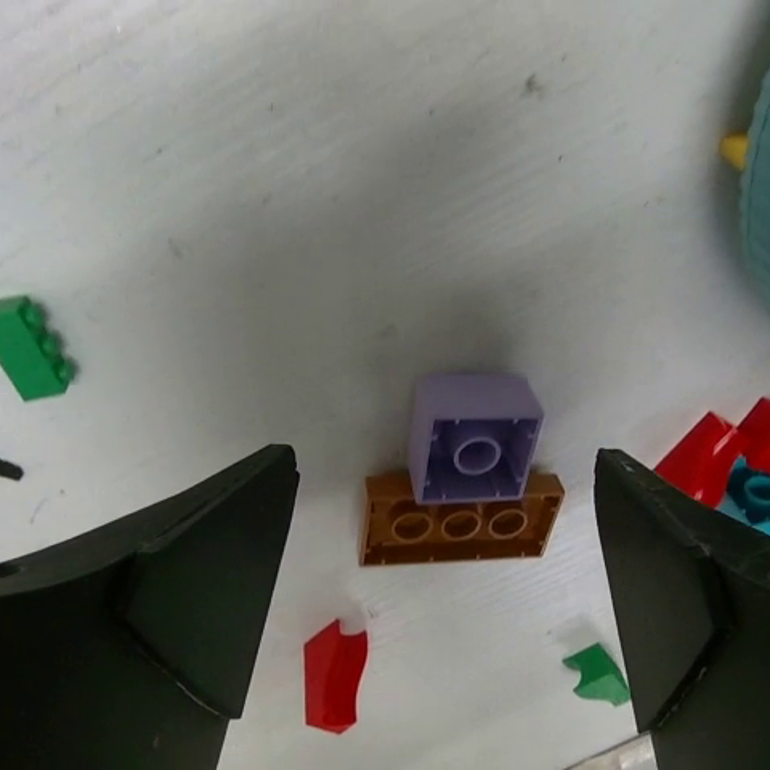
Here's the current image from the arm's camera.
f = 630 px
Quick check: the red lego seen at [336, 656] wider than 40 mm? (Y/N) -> N
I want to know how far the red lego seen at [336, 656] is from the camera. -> 230 mm
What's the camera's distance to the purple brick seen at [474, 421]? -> 174 mm
